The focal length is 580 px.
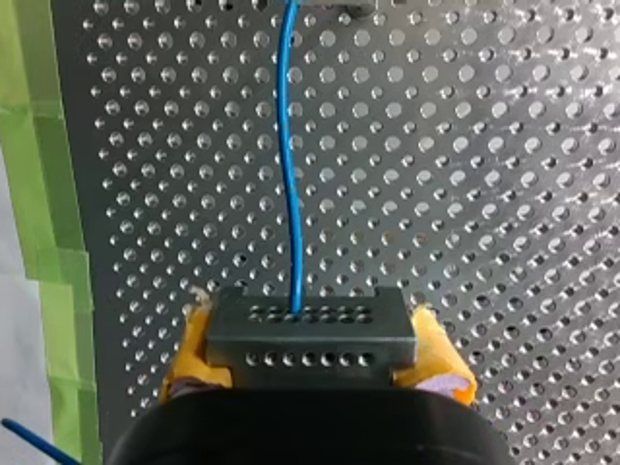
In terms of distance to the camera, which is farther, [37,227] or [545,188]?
[37,227]

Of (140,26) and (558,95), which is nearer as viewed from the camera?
(558,95)

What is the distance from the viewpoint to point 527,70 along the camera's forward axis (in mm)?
333

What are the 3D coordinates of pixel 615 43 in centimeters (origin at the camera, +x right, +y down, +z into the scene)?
(16.5, -10.2, 32.2)

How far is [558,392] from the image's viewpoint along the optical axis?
387mm

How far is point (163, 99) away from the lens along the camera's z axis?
372 millimetres

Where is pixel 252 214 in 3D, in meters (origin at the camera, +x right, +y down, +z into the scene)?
(-0.038, -0.012, 0.388)

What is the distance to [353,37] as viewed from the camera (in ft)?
1.12

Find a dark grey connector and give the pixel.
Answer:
(310,332)

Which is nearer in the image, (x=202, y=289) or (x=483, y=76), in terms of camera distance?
(x=483, y=76)

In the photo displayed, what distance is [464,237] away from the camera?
0.37m

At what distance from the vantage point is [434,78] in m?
0.34

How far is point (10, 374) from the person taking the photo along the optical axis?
0.46m

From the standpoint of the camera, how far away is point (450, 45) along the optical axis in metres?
0.34

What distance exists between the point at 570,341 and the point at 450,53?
19.7 cm

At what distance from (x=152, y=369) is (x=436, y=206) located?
24.2cm

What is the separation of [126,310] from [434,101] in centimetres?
25.8

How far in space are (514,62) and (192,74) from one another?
7.47 inches

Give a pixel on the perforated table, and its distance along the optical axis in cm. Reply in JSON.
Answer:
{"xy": [516, 194], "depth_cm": 35.4}
